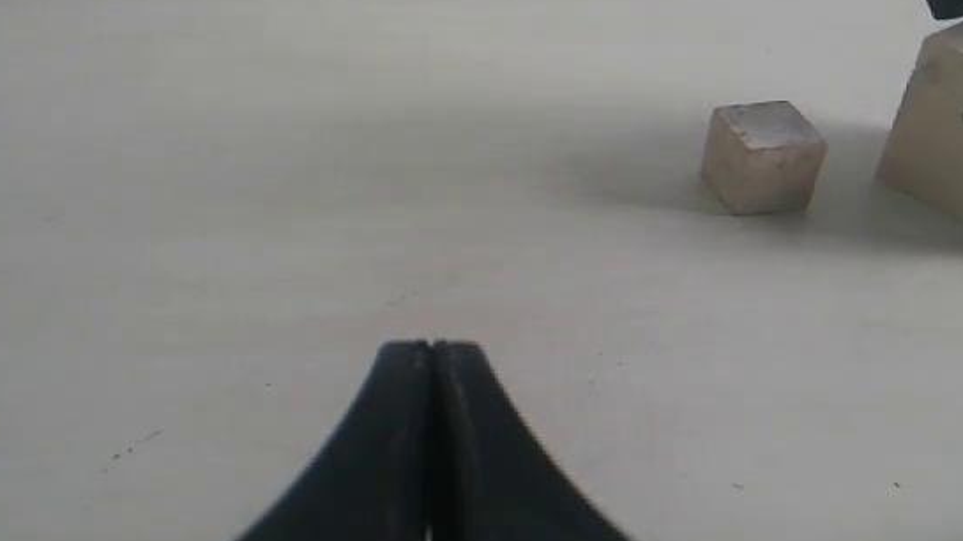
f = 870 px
Were the tiny pale wood cube at (764, 152) swapped with the large pale wood cube at (940, 151), would the tiny pale wood cube at (764, 152) move toward the right side of the frame?
yes
Fill the blank with left or right so the sentence is correct for the camera view: 'The gripper is not to the ___ of the large pale wood cube at (940, 151).'
right
To keep a napkin apart from the tiny pale wood cube at (764, 152), which side of the photo, right or left, should it be placed on?
left
